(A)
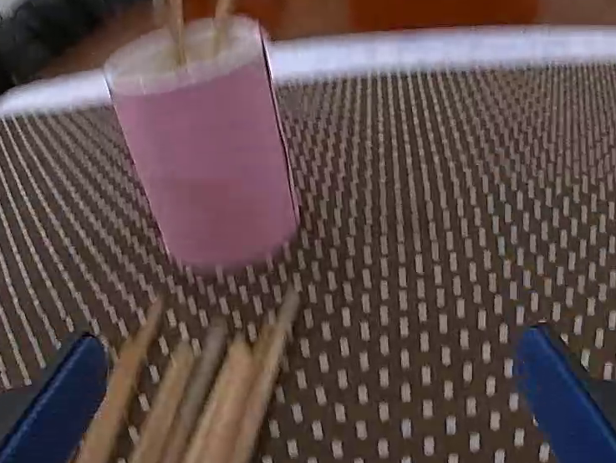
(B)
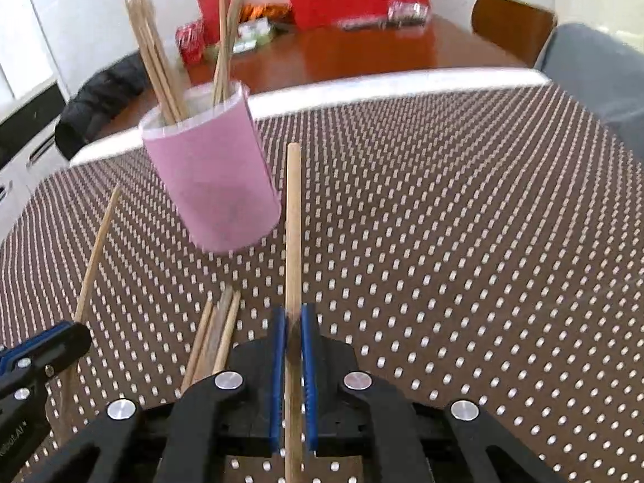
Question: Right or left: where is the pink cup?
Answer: Left.

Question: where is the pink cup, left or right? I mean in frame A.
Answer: Left.

